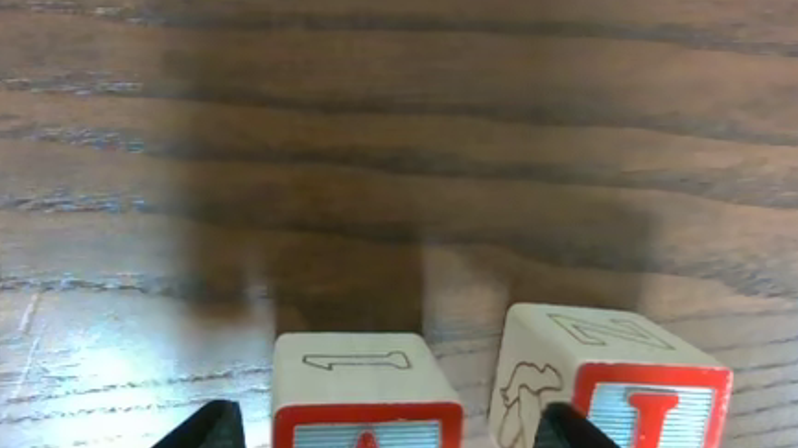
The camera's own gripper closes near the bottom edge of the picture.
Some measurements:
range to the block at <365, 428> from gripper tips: 6 millimeters.
